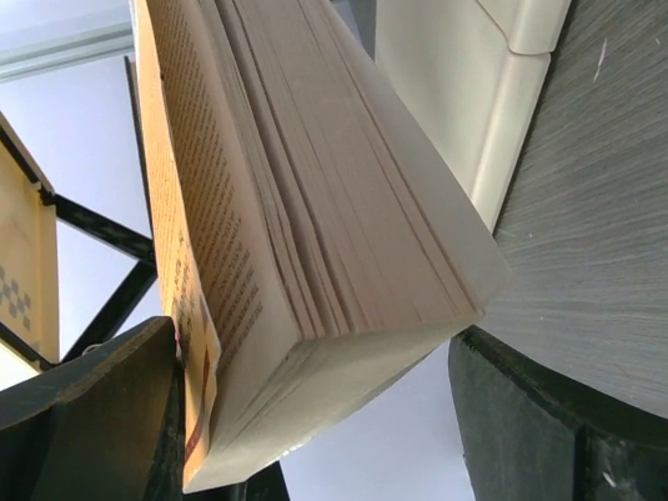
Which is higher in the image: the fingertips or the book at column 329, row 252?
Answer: The book at column 329, row 252
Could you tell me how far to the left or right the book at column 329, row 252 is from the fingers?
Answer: Right: 0.004 metres
